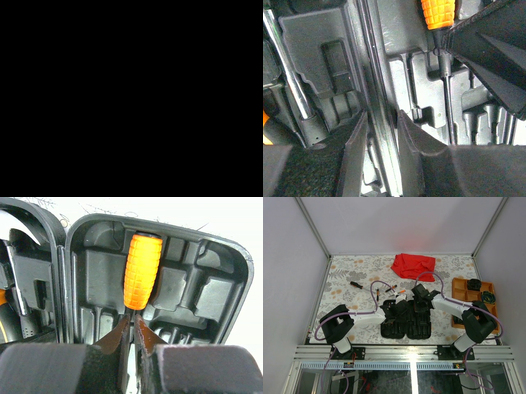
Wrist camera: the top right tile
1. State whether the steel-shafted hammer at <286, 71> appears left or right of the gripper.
left
